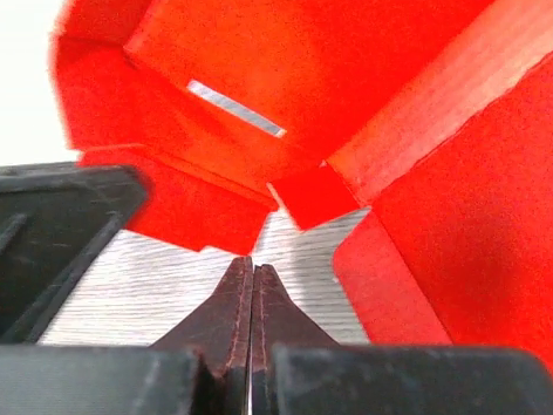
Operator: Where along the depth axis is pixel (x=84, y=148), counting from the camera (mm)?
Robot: approx. 111 mm
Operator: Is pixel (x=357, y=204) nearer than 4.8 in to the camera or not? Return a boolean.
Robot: false
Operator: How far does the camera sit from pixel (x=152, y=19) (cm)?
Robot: approx. 11 cm
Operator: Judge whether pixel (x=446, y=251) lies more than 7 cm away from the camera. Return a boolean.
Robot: true
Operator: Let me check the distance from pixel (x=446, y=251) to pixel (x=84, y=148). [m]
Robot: approx. 0.10 m
